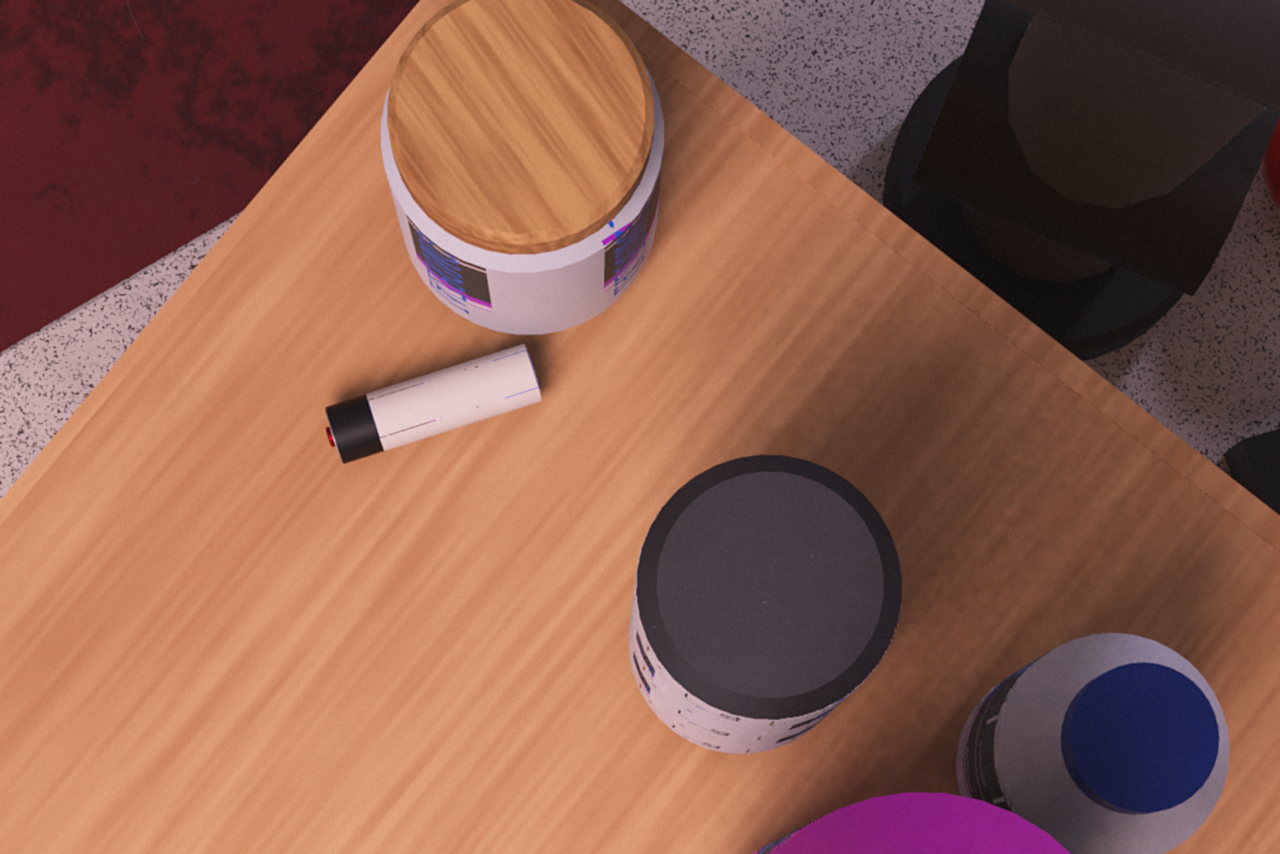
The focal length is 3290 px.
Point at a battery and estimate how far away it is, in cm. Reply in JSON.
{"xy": [432, 404], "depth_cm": 77.6}
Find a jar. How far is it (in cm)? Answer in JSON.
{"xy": [524, 161], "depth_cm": 69.6}
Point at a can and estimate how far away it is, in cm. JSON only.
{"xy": [761, 602], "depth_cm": 65.0}
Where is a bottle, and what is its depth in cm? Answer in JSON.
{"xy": [1100, 746], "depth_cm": 65.8}
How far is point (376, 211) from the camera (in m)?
0.798
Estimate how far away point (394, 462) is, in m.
0.788
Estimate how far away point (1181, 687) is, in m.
0.660
